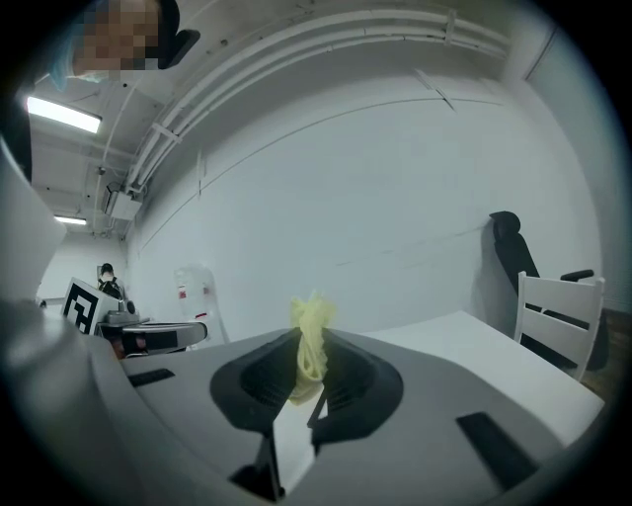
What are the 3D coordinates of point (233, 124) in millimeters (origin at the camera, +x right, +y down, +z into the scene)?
(-891, -1416, 1206)

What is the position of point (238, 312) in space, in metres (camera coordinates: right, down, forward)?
(-0.619, 0.479, 1.084)

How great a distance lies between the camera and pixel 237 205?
1.118m

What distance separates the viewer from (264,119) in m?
1.087

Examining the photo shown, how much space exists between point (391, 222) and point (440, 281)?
17.11 inches

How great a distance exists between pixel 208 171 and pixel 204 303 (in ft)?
4.375

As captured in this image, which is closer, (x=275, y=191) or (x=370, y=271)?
(x=370, y=271)

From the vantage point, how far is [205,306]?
1.110 meters

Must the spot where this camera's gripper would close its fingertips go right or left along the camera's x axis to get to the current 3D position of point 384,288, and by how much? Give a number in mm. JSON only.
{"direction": "right", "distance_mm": 394}

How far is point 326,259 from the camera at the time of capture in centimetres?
88.6

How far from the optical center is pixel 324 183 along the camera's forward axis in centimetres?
90.6

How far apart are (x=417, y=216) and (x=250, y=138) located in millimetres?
1499

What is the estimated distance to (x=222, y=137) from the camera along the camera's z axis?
124.2cm

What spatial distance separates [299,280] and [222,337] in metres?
0.946

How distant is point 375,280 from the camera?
2.603 feet

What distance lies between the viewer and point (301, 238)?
36.92 inches

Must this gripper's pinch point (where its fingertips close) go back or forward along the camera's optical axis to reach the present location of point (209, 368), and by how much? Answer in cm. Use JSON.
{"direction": "back", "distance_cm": 5.7}

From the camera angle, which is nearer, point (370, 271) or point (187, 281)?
point (370, 271)

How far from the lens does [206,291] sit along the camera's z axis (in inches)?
45.59

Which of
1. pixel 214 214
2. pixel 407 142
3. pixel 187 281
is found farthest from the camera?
pixel 214 214

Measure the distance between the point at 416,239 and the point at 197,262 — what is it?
5.961 ft

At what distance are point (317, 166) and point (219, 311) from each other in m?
1.429

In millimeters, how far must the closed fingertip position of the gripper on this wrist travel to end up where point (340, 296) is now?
786

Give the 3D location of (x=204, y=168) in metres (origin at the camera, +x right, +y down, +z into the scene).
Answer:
(-1.219, -0.941, 1.299)

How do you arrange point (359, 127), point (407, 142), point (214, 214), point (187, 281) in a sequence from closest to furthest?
point (407, 142), point (359, 127), point (187, 281), point (214, 214)

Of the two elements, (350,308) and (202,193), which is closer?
(350,308)

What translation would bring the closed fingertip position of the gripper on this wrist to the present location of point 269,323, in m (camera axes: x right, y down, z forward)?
(-0.323, 0.450, 0.883)
